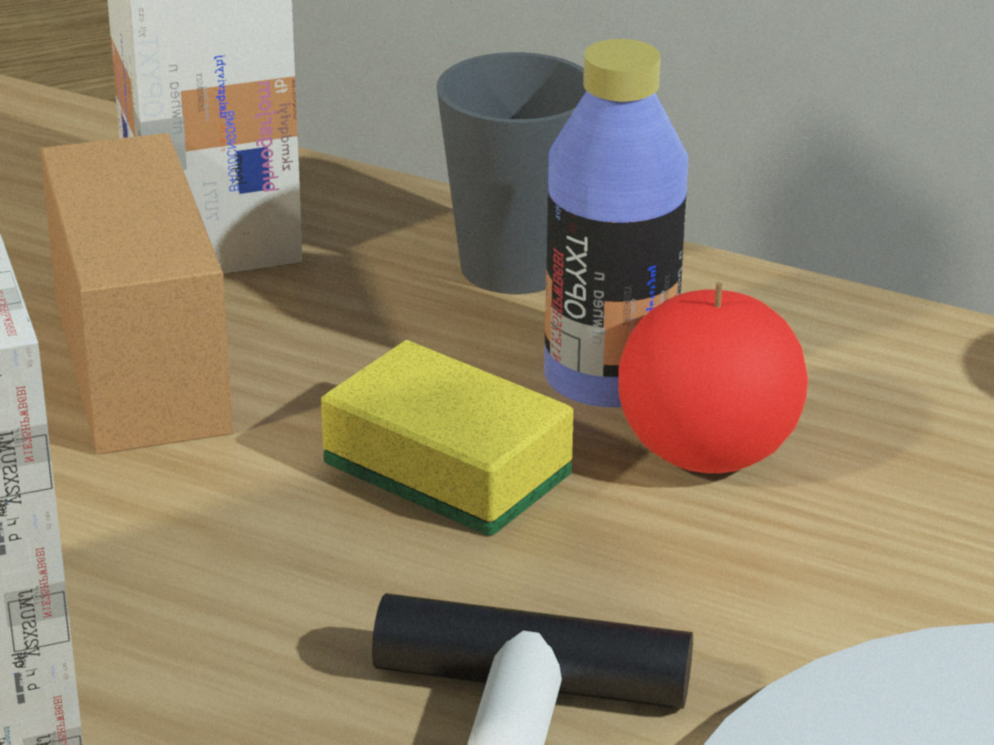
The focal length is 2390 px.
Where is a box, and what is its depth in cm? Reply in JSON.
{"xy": [137, 292], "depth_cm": 93.3}
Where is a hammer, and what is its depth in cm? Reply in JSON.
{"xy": [529, 660], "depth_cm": 81.9}
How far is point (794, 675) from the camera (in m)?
0.826
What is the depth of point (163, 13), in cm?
101.4
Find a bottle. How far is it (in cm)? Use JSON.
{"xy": [610, 220], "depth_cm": 95.2}
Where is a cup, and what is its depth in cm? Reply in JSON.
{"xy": [504, 161], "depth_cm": 103.2}
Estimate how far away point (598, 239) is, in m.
0.957
